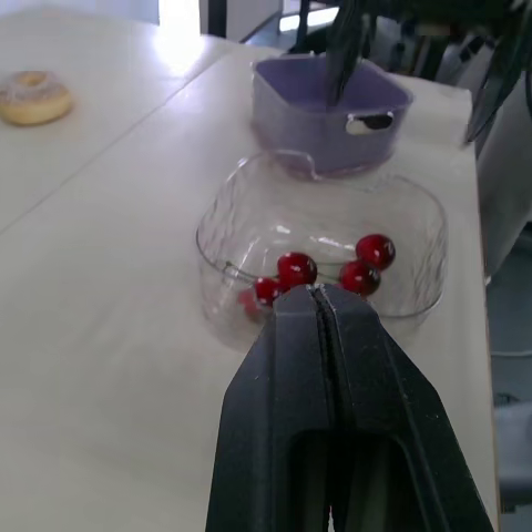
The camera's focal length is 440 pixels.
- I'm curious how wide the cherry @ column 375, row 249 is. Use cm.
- Looks like 3.2cm.
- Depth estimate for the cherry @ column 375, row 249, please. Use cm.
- I'd estimate 34.8cm.
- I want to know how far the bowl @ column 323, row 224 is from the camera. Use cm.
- Somewhere near 39.5cm.
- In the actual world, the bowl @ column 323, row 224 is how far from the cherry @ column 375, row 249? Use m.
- Close to 0.064m.
